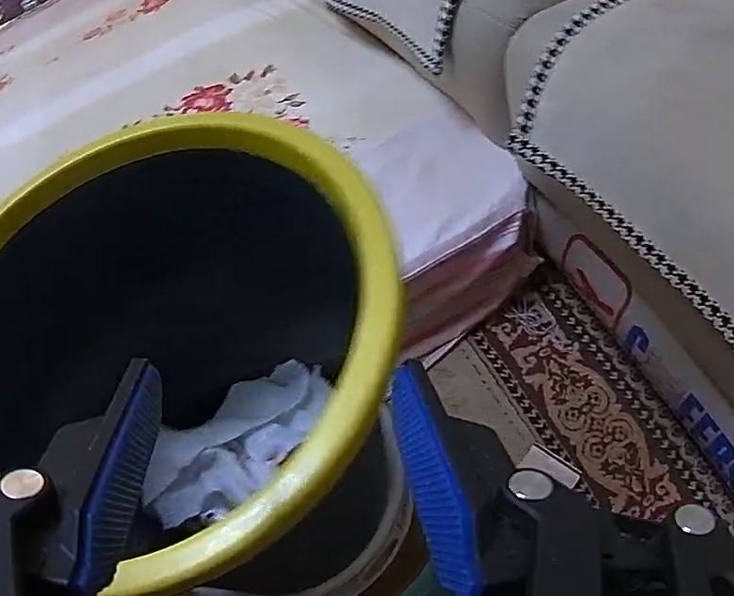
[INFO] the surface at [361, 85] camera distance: 104.5 cm
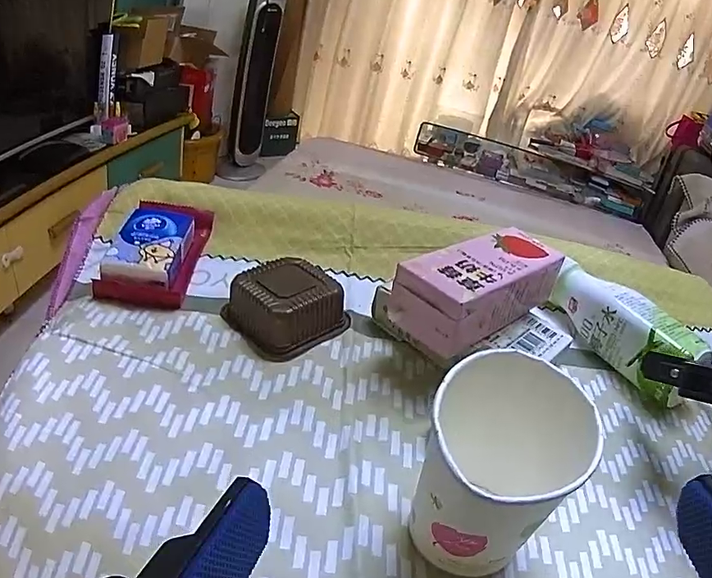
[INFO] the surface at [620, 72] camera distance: 235.9 cm
